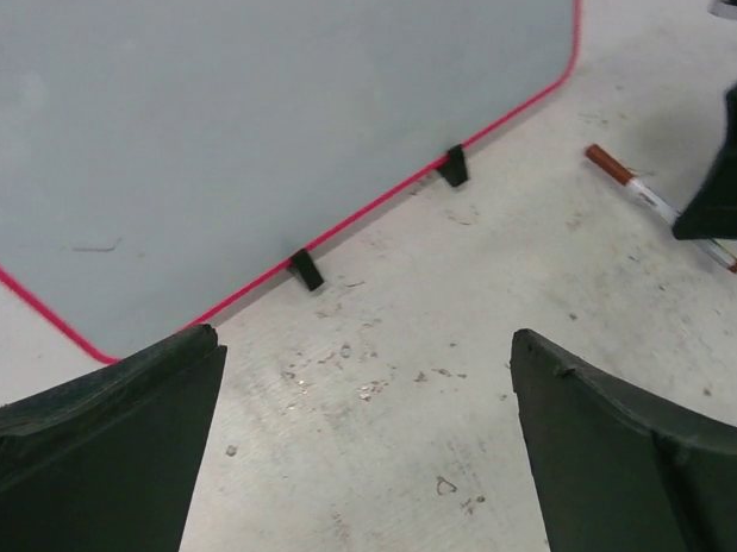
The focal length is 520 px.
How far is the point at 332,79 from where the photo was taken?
30.0 centimetres

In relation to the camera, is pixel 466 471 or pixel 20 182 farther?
pixel 466 471

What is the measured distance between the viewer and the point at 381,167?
1.178 ft

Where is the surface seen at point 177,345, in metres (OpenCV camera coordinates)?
(-0.045, 0.016, 0.122)

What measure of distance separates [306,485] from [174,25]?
0.274 metres

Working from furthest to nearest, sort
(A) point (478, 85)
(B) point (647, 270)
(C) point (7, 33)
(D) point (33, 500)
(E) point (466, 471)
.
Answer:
(B) point (647, 270) → (A) point (478, 85) → (E) point (466, 471) → (C) point (7, 33) → (D) point (33, 500)

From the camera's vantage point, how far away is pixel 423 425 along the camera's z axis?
0.349 metres

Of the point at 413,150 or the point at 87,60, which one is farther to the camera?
the point at 413,150

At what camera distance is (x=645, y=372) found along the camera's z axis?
366mm

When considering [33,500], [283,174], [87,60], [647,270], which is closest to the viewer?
[33,500]

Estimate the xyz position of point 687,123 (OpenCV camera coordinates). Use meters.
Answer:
(0.278, -0.133, 0.439)

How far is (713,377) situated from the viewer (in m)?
0.367

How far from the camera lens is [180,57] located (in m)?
0.250

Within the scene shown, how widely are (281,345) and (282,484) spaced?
92 mm

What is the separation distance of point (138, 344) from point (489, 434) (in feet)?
0.782

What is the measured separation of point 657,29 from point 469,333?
0.352m

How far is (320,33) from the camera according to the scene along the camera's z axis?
28.1cm

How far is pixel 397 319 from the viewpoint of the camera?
1.221ft

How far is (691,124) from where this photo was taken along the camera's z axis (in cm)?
43.9

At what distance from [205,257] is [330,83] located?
12.9 cm

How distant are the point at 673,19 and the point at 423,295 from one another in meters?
0.371

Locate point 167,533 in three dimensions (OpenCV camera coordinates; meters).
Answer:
(-0.044, 0.057, 0.114)

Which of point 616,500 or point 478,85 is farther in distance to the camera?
point 478,85
